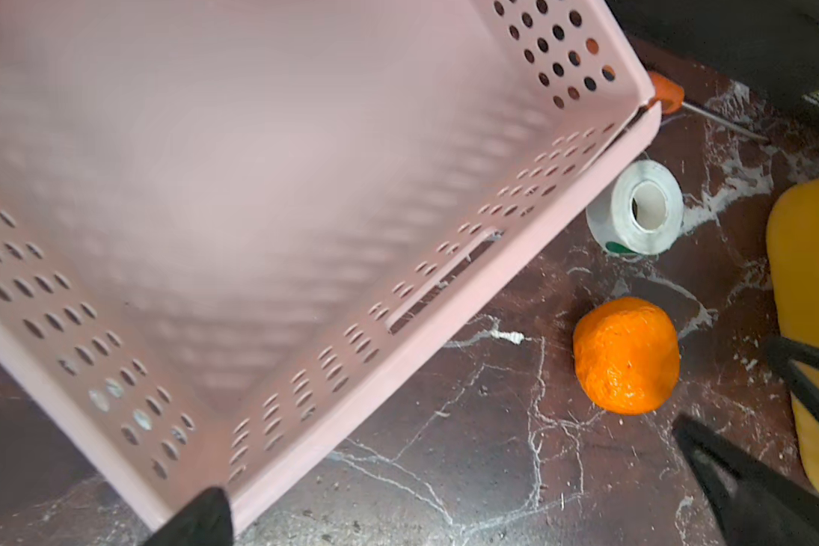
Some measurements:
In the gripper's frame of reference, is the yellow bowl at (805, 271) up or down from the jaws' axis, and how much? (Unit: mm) 92 millimetres down.
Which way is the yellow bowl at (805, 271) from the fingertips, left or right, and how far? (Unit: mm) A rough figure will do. 219 millimetres to the right.
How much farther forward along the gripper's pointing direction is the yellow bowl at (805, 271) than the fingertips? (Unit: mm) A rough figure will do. Around 225 millimetres.
